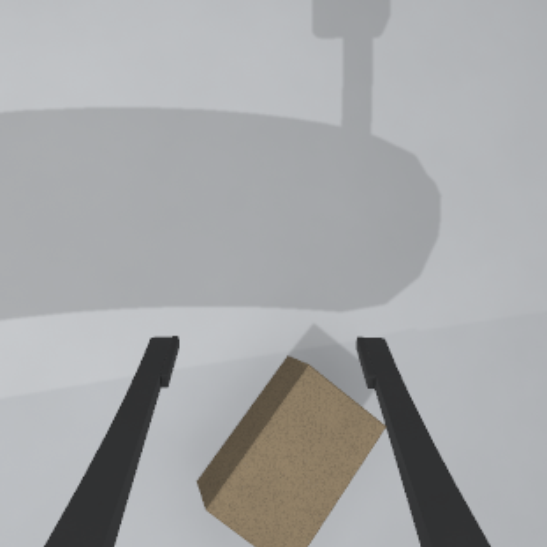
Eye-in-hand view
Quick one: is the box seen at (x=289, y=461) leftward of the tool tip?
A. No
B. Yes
A
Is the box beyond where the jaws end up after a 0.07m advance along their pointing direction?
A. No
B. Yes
A
